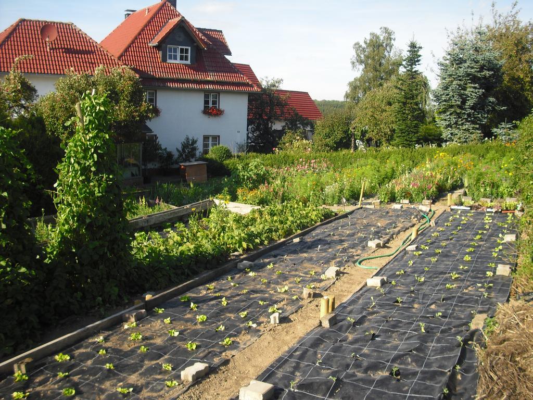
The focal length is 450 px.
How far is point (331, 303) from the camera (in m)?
6.191
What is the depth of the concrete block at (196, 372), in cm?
475.4
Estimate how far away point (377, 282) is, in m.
7.207
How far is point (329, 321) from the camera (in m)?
5.820
